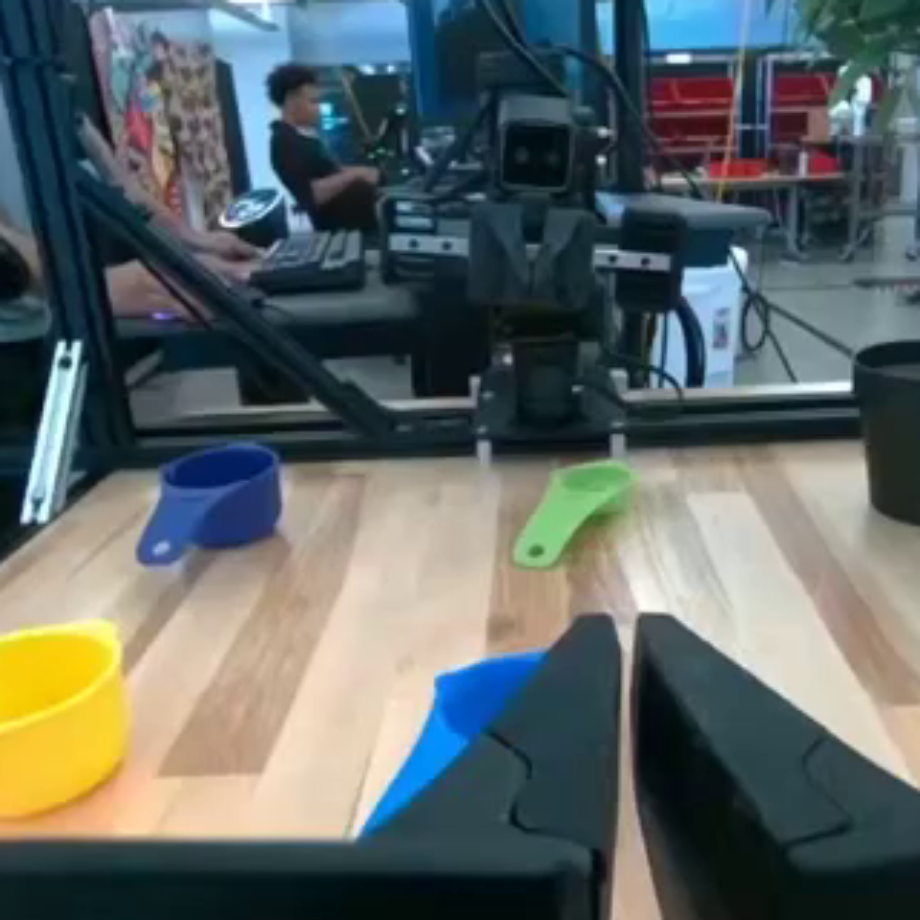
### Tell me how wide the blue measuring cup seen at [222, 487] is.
85 mm.

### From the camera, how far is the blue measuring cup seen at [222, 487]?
599 mm.

